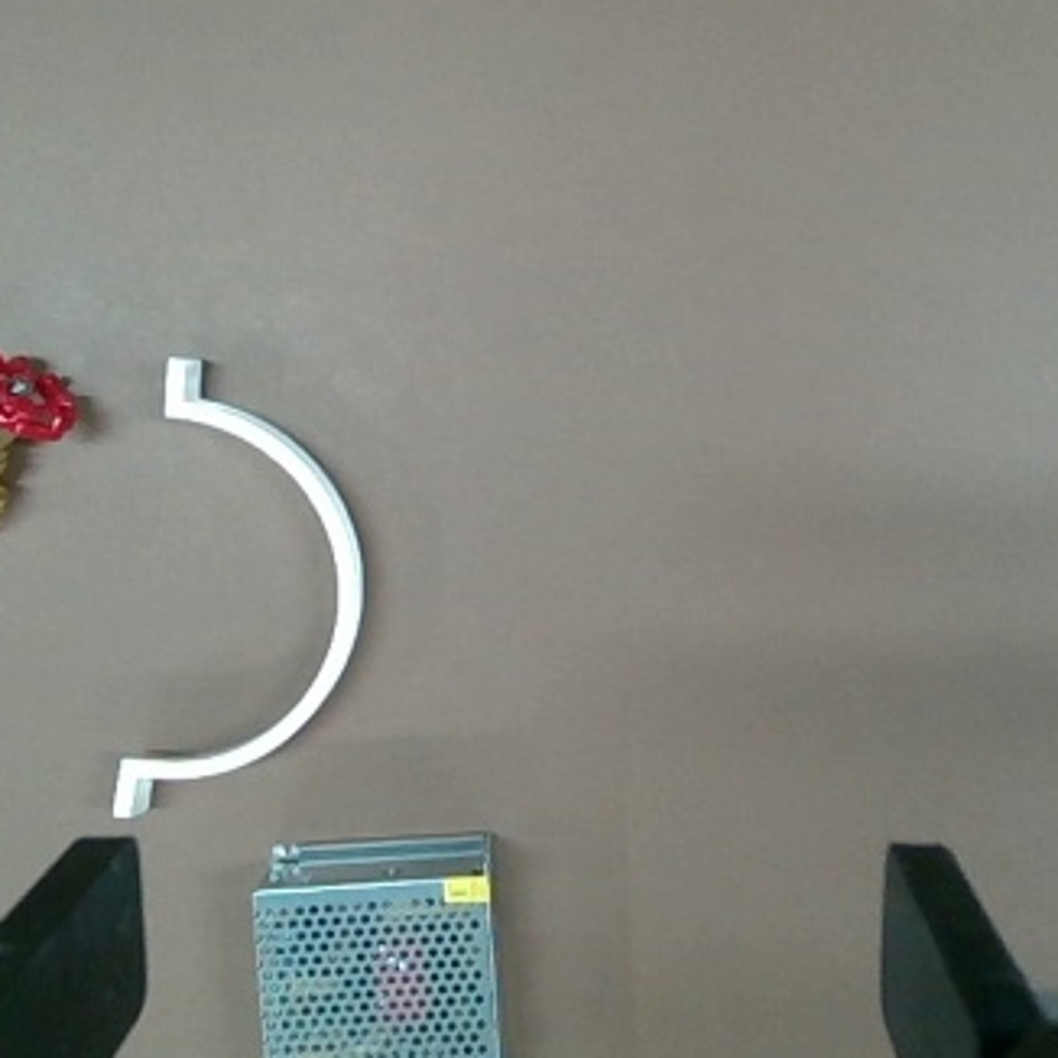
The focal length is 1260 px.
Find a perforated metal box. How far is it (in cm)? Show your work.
Location: (374, 926)
Endpoints: (262, 1000), (495, 987)
Apparent size = sqrt((495 - 262)^2 + (1000 - 987)^2) = 233 px
Physical size: about 9.7 cm
Depth = focal length * physical size / apparent size = 1260 * 9.7 / 233 = 52.5 cm
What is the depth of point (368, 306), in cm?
55.5
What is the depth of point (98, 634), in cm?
55.4
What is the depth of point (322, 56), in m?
0.55
